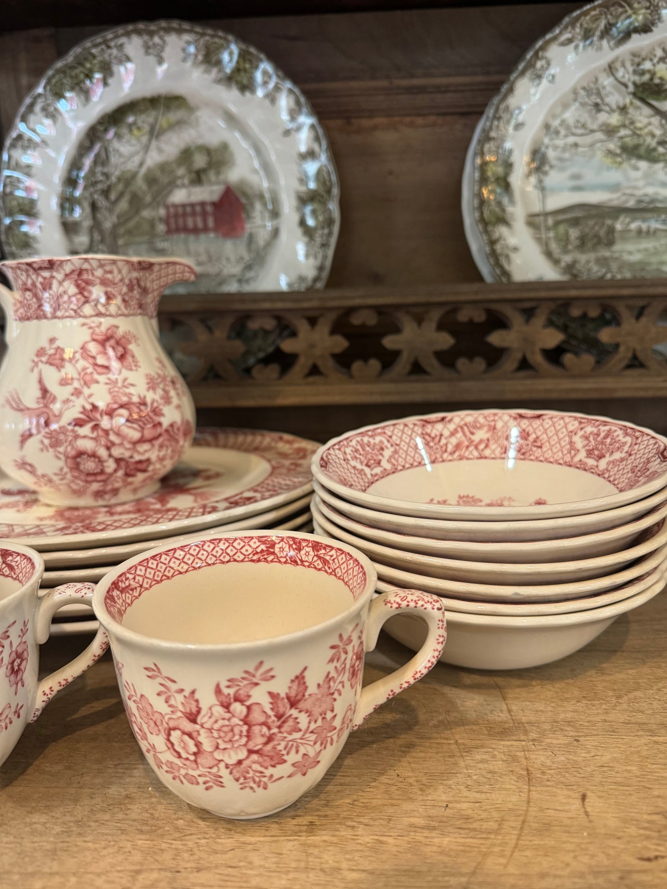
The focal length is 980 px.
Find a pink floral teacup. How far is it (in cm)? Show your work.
Position in the image: (261, 665)
Endpoints: (123, 697), (440, 609)
Apparent size = √((440 − 123)² + (697 − 609)²) = 329 px
Actual size ≈ 10.1 cm
Distance = focal length × actual size ÷ apparent size = 980 × 10.1 ÷ 329 = 30.1 cm
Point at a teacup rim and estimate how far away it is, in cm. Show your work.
Position in the image: (229, 646)
Endpoints: (93, 609), (375, 582)
Apparent size = √((375 − 93)² + (609 − 582)²) = 283 px
Actual size ≈ 8.5 cm
Distance = focal length × actual size ÷ apparent size = 980 × 8.5 ÷ 283 = 29.4 cm
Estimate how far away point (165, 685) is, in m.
0.286
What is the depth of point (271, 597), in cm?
35.9
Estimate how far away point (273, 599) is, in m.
0.359
